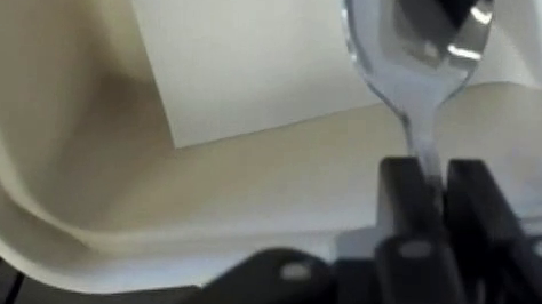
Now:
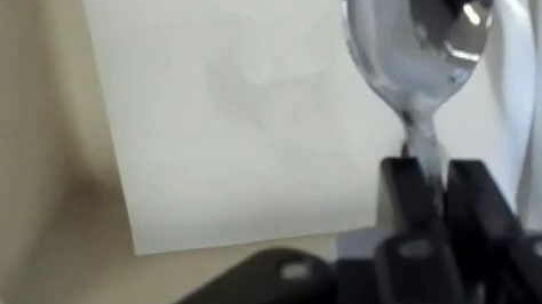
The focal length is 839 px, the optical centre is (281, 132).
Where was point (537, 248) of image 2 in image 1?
on the gripper
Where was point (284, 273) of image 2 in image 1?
on the gripper
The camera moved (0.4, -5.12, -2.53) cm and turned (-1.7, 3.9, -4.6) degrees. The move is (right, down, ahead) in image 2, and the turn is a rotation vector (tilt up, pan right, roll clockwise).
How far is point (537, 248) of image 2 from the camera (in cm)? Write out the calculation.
In image 1: it moves with the camera, so can't triangulate
Depth ≈ 12.8 cm
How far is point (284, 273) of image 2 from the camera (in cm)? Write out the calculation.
In image 1: it moves with the camera, so can't triangulate
Depth ≈ 11.8 cm
